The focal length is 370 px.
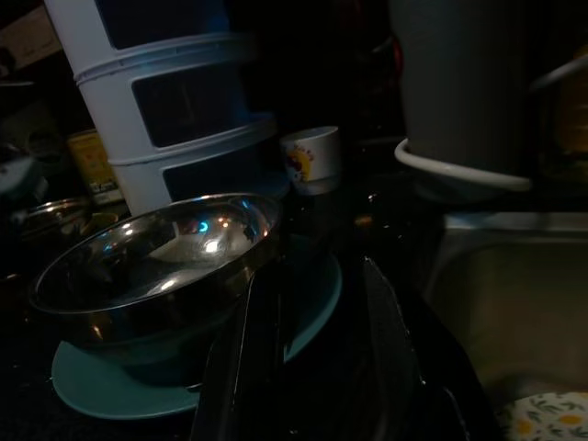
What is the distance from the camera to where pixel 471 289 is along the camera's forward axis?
1.166 ft

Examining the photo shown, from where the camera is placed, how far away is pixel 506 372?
1.225 ft

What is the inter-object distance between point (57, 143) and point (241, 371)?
798mm

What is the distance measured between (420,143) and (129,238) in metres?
0.309

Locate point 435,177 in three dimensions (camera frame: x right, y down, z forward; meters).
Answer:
(0.155, -0.039, 0.399)

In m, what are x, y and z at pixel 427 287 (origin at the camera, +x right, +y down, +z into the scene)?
(0.118, 0.064, 0.320)

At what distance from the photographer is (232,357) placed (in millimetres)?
71

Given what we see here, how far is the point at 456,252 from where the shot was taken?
0.365 meters

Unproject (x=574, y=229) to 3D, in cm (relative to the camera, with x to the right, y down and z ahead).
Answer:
(27.3, 1.5, 35.2)

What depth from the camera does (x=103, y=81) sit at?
0.417 m

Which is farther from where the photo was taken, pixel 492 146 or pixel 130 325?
pixel 492 146

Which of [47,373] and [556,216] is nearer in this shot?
[47,373]

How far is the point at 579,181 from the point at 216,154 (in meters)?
0.398

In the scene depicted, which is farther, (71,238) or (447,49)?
(71,238)

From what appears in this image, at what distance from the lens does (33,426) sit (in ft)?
0.737

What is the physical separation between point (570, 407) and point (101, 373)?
1.388 ft

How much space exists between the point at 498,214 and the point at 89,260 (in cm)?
38.9

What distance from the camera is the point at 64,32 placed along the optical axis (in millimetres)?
410

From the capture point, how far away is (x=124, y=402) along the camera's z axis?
201 millimetres

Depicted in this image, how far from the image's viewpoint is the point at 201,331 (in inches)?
7.97

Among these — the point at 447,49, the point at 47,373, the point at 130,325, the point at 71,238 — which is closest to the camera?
the point at 130,325

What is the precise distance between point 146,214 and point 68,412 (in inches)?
5.83

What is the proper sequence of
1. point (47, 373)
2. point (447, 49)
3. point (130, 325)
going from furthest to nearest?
point (447, 49) → point (47, 373) → point (130, 325)
